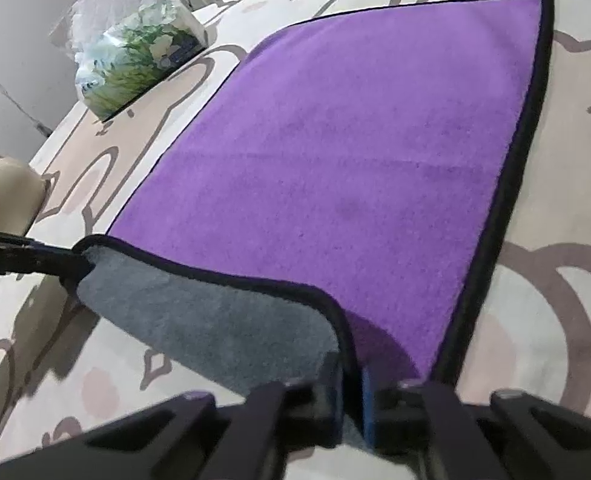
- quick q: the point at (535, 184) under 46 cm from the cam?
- Yes.
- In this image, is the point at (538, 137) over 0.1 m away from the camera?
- Yes.
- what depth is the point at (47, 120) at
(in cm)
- 97.4 cm.
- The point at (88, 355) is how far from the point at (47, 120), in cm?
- 92.2 cm.
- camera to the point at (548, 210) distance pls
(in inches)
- 6.9 in.
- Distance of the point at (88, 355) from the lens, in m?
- 0.282 m.
